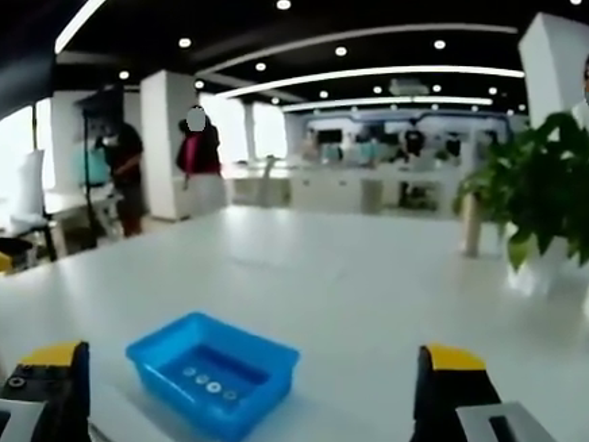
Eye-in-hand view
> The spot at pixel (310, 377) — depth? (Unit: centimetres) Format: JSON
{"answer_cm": 31.2}
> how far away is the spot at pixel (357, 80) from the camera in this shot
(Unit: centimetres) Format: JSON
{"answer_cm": 479.1}
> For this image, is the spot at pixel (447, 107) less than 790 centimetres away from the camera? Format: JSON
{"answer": true}
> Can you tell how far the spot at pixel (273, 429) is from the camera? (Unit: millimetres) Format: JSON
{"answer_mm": 234}
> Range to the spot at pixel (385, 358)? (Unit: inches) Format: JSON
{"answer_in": 13.3}
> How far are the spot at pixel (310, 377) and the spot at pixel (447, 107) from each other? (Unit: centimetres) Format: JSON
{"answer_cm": 536.7}
